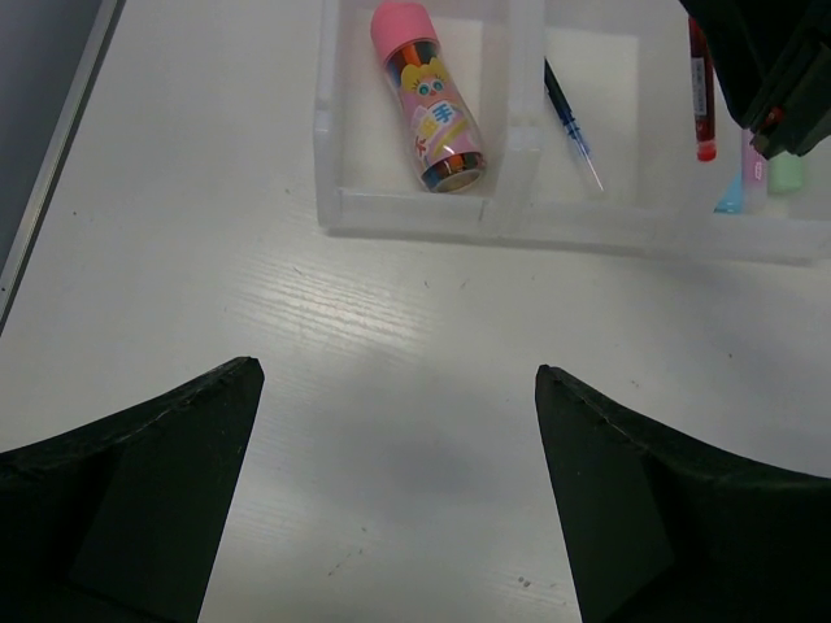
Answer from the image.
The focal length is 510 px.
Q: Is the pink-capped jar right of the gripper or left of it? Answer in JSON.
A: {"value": "right"}
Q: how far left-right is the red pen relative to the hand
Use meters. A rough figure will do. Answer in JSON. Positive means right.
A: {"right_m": 0.13}
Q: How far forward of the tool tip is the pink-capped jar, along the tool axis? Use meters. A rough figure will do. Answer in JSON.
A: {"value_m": 0.21}
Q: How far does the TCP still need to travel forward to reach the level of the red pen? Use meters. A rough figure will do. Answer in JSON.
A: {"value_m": 0.14}
